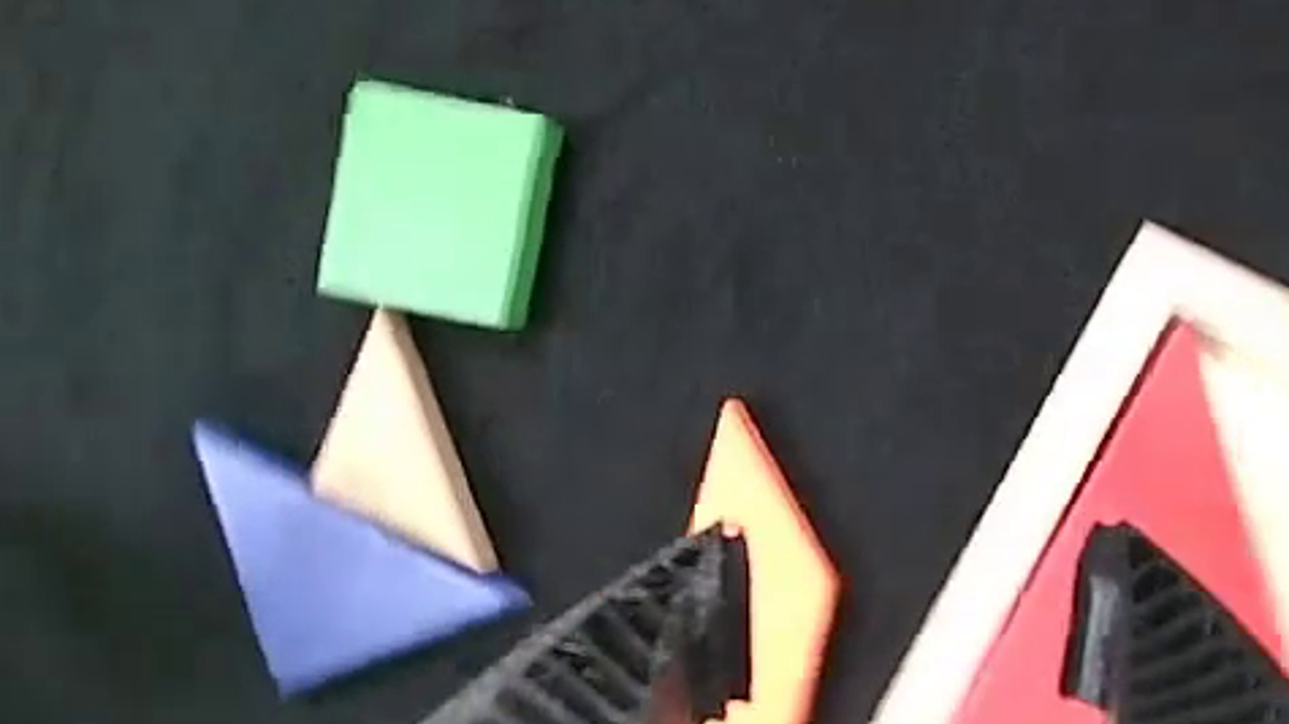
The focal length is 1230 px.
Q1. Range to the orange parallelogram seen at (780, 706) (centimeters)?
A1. Approx. 20cm

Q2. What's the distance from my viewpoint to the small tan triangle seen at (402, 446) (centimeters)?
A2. Approx. 21cm

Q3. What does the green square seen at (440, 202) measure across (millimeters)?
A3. Approx. 37mm

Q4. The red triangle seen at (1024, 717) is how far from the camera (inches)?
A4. Approx. 8in

